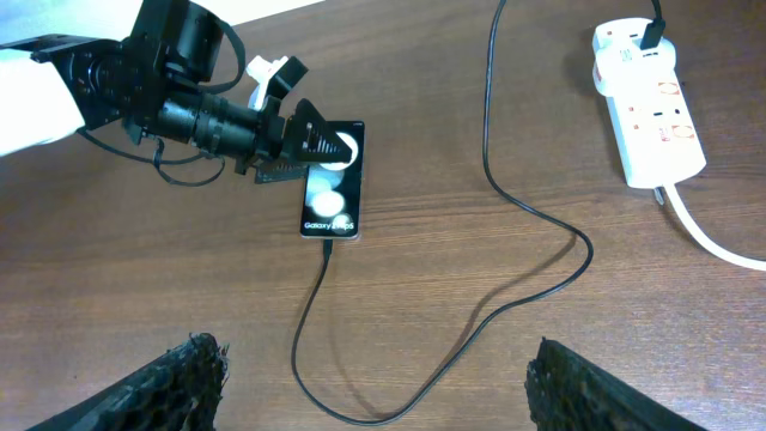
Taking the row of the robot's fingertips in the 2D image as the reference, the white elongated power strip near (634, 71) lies above it.
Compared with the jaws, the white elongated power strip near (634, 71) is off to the right.
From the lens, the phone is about 20 inches away.
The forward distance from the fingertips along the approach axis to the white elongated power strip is 14 inches.
